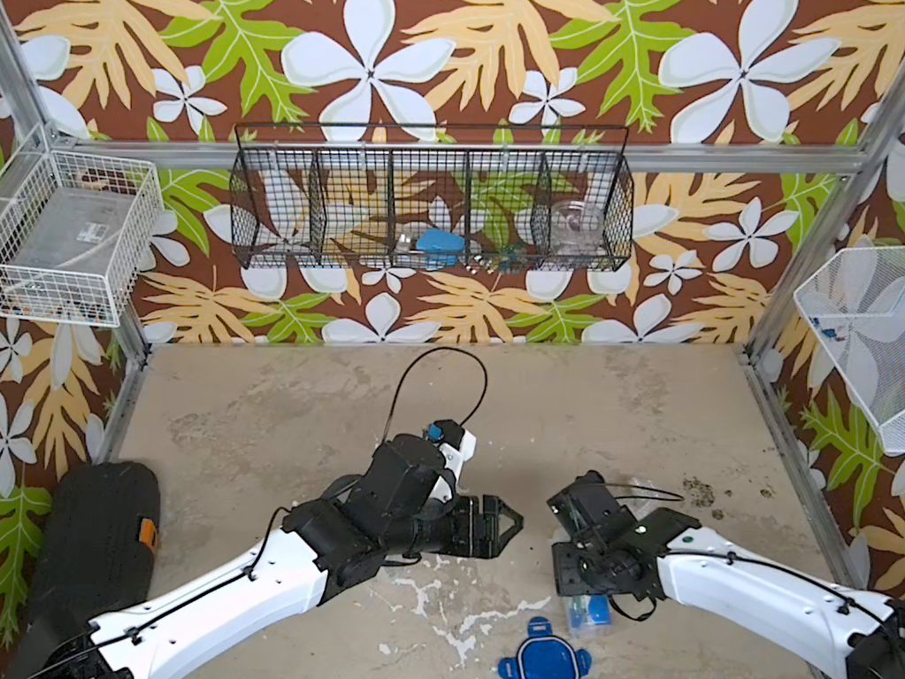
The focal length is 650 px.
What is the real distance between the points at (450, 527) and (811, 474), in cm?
77.3
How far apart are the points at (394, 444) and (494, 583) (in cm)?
41.4
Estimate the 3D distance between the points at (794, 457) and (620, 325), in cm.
38.0
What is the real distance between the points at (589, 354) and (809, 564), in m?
0.501
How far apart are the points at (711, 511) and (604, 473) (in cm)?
17.0
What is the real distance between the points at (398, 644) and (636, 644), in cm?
32.7
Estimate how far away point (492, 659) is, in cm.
87.2
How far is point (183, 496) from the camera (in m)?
1.031
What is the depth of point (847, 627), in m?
0.468
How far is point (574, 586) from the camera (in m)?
0.794
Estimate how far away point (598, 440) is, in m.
1.099
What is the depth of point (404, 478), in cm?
59.2
